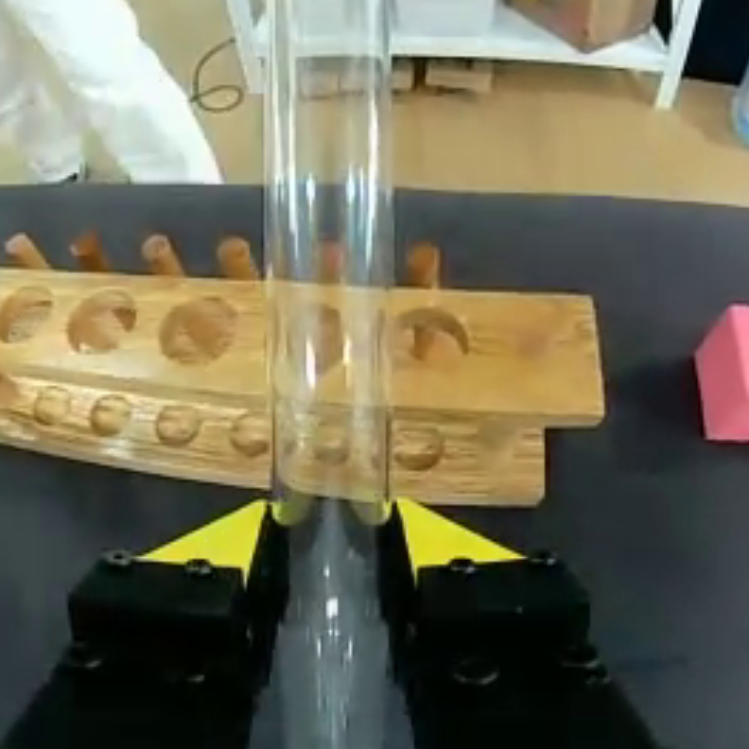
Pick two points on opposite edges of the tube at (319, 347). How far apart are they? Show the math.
Physical size ≈ 2.0 cm
Edges: (270, 347), (387, 347)
Apparent size = 387 − 270 = 117 px
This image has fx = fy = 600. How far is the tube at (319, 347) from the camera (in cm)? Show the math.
Depth = focal length × physical size / apparent size = 600 × 2.0 / 117 = 10.3 cm
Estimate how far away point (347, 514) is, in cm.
9.7
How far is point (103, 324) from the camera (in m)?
0.166
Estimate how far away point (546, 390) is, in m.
0.137
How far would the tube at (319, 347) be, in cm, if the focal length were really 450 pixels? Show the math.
Depth = focal length × physical size / apparent size = 450 × 2.0 / 117 = 7.7 cm
